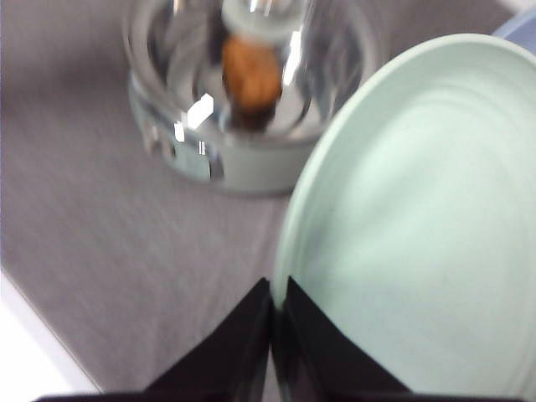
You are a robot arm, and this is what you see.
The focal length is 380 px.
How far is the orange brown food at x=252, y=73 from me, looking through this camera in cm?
37.6 centimeters
